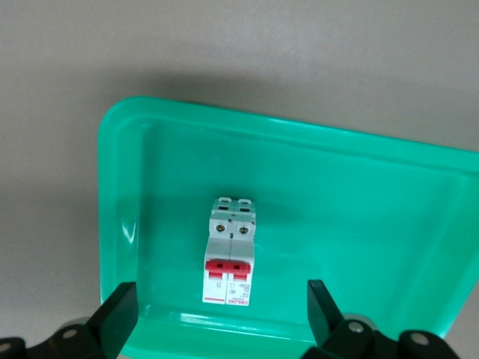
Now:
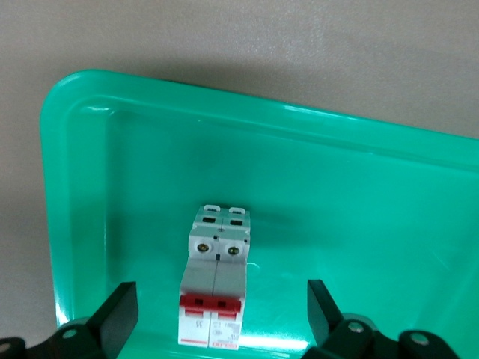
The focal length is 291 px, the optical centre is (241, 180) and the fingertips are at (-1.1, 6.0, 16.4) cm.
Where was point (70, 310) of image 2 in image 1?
[112, 281]
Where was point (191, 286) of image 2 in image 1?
[214, 254]
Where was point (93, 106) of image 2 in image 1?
[138, 123]
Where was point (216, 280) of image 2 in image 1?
[231, 251]
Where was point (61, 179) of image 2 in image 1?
[112, 177]
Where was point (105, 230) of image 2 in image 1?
[139, 217]
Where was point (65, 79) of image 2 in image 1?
[118, 104]
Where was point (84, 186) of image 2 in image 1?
[127, 183]
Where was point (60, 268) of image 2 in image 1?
[106, 249]
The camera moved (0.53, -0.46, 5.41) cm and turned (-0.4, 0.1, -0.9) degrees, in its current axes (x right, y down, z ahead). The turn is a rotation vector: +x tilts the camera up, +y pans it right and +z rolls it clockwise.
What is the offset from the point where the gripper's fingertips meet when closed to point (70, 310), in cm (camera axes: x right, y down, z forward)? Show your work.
Same point in image 1: (112, 281)
Lens distortion: small
Corrected for the turn = (112, 281) rotated by (0.4, -0.1, 0.9) degrees = (110, 277)
Shift in x = 110 - 70 = 40 px
Pixels from centre = 110 - 241 = -131 px
Depth = (focal length × move right - pixels from centre × move ahead) / shift = (291 × 0.53 - (-131) × 5.41) / 40 = (154.23 - (-708.71)) / 40 = 862.94 / 40 = 21.6 cm
Right of the camera ≈ -12.8 cm
Down from the camera ≈ 9.8 cm
From the fingertips = (right, down, depth) - fingertips = (-12.8, 9.8, 21.6) - (-1.1, 6.0, 16.4) = (-11.7, 3.8, 5.2) cm
If I closed now, would that point be between the fingertips? no
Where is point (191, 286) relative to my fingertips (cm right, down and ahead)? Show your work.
Same point in image 1: (214, 254)
Lens distortion: small
Corrected for the turn = (214, 254) rotated by (0.4, -0.1, 0.9) degrees = (212, 251)
Shift in y = 251 - 286 = -35 px
Pixels from centre = 251 - 180 = 71 px
Depth = (focal length × move down - pixels from centre × move ahead) / shift = (291 × (-0.46) - 71 × 5.41) / (-35) = (-133.86 - 384.11) / (-35) = -517.97 / (-35) = 14.8 cm
Right of the camera = (x - centre x) × depth / focal length = (191 - 241) × 14.8 / 291 = -2.5 cm
Down from the camera = (y - centre y) × depth / focal length = (286 - 180) × 14.8 / 291 = 5.4 cm
From the fingertips = (right, down, depth) - fingertips = (-2.5, 5.4, 14.8) - (-1.1, 6.0, 16.4) = (-1.4, -0.6, -1.6) cm
If I closed now, would that point be between the fingertips? yes
